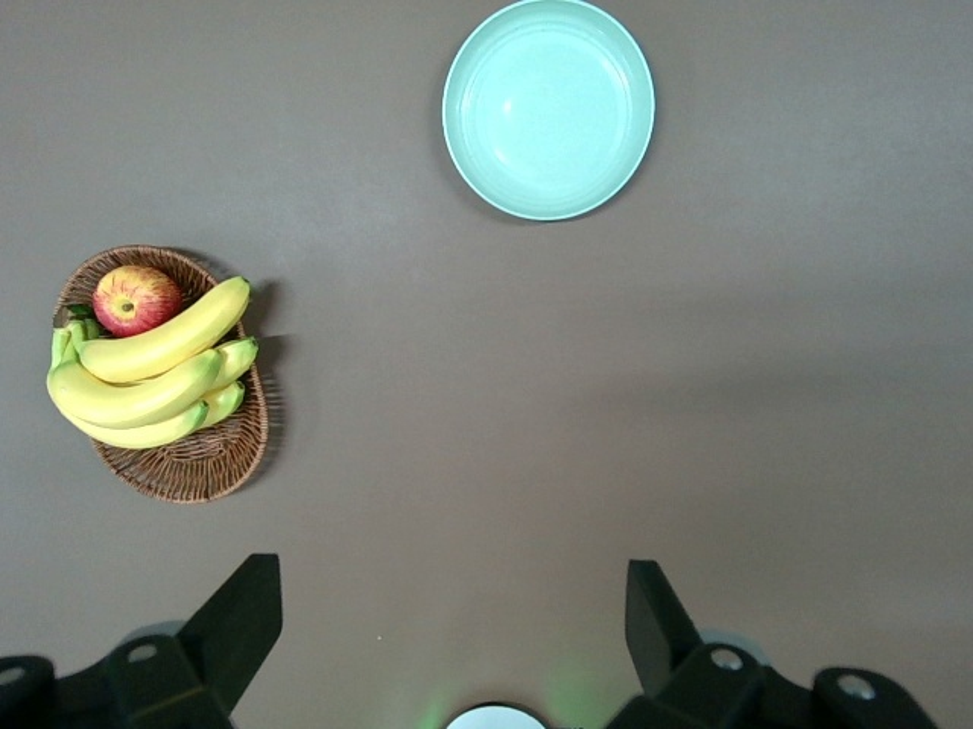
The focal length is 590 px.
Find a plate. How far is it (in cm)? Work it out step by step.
Position in the image: (549, 94)
Endpoints: (443, 110), (654, 110)
Span in the image = 654 - 443 = 211 px
Real span ≈ 19.9 cm
Distance = focal length × real span / span in the image = 590 × 19.9 / 211 = 55.6 cm
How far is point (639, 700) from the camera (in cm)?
8.8
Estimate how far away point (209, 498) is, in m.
0.637
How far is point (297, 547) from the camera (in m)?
0.684
